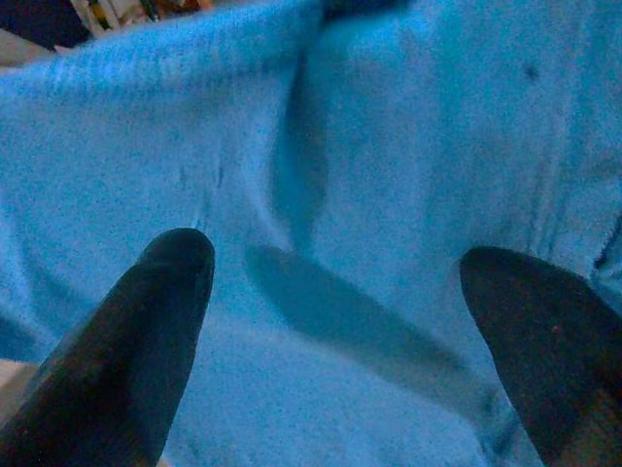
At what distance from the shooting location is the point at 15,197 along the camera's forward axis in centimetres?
12.0

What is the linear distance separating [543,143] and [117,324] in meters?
0.092

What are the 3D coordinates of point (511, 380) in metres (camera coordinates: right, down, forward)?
(0.040, 0.031, 0.079)

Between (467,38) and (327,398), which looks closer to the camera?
(467,38)

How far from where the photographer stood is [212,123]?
0.097m

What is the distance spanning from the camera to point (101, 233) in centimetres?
12.1

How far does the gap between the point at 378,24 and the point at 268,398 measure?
12.8 centimetres

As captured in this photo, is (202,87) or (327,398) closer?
(202,87)

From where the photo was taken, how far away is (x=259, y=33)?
0.269ft

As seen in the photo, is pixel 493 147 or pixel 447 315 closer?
pixel 493 147

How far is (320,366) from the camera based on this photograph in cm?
13.4

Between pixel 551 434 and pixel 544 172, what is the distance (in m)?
0.054

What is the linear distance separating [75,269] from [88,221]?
22 millimetres

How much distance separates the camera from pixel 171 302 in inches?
2.79

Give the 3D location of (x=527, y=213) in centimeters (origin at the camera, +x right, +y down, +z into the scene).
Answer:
(5.2, -0.4, 9.6)

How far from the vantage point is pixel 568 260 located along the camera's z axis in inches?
3.72

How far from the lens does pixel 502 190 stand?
91 mm
